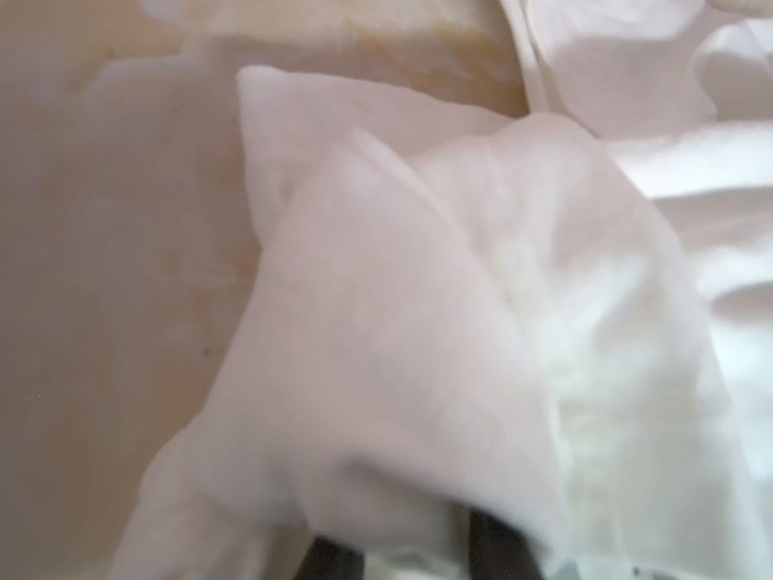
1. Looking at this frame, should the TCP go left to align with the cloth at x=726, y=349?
No.
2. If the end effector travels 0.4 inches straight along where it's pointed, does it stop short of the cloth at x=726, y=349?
Yes.
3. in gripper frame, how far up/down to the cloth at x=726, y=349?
Up 0.9 inches.
